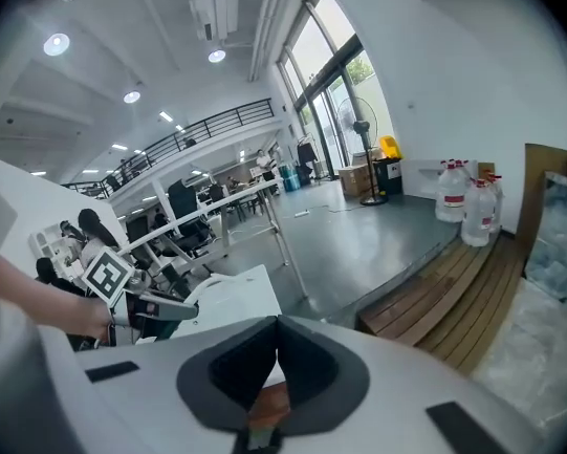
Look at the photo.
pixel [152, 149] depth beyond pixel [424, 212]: 3.21 m
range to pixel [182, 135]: 4.77 m
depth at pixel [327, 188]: 3.75 m
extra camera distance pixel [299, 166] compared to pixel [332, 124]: 1.53 m
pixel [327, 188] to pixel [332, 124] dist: 1.55 m
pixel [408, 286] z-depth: 0.84 m
